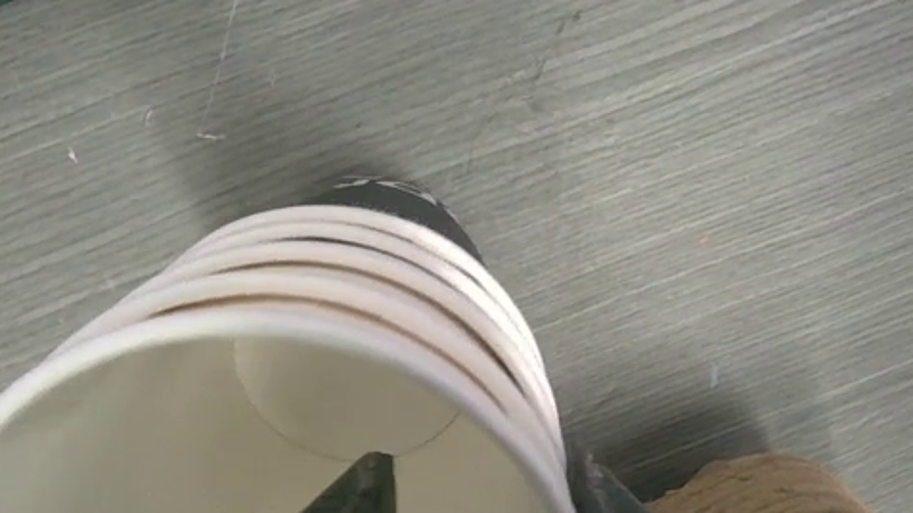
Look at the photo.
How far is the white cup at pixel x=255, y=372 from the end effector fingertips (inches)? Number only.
3.3
